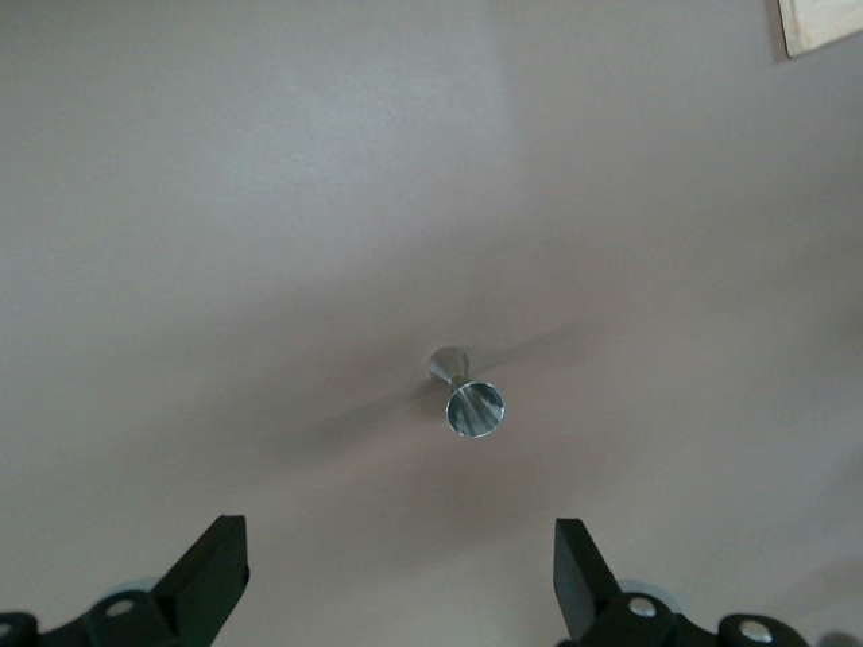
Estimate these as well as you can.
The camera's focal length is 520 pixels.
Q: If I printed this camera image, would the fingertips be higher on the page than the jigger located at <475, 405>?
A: no
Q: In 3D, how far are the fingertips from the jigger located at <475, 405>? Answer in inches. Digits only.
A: 10.3
